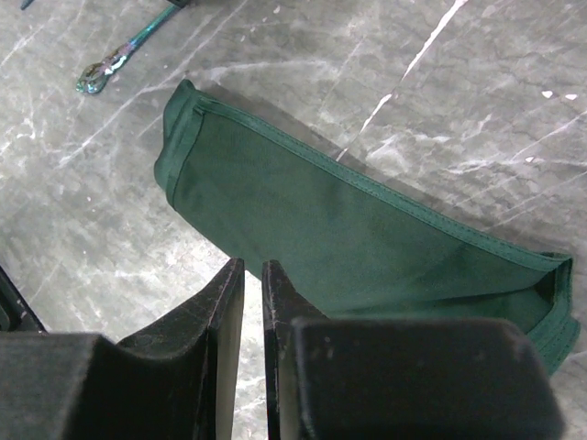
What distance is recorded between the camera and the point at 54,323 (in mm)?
330

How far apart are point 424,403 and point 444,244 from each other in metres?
0.189

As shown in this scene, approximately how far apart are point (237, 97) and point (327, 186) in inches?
3.97

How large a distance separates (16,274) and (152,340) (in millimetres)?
360

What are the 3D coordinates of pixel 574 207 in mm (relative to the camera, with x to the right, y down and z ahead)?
(144, -6, 212)

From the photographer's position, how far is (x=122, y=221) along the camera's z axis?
309 mm

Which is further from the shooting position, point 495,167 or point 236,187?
point 236,187

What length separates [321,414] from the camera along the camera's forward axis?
0.029 meters

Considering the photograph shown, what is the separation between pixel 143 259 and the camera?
30.0 cm

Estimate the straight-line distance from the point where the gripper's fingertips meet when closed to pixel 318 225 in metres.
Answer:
0.093

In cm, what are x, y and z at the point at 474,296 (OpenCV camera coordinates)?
(9.0, 3.8, 20.4)

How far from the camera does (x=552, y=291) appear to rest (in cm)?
19.3

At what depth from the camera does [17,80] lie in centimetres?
35.8

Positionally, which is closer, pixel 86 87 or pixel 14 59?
pixel 86 87

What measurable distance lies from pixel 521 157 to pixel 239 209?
0.162 meters

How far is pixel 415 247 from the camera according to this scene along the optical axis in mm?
213

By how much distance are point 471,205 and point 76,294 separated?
12.03 inches

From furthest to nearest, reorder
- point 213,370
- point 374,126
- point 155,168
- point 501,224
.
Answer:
point 155,168 > point 374,126 > point 501,224 > point 213,370

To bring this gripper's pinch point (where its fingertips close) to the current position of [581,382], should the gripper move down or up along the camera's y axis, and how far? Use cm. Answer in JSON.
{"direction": "down", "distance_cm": 6.4}

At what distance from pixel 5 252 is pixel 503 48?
1.396 ft

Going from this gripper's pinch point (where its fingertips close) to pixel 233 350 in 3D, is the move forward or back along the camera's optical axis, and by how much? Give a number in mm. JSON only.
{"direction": "back", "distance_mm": 43}

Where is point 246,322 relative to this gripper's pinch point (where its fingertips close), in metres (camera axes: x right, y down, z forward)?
(-0.017, 0.052, 0.121)

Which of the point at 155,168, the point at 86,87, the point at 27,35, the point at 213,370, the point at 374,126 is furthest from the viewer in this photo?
the point at 27,35

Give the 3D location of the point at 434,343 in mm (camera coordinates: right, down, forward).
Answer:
(12, 10, 33)

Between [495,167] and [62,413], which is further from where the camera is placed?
[495,167]

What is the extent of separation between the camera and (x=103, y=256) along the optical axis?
0.314 metres

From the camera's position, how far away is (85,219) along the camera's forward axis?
1.056ft
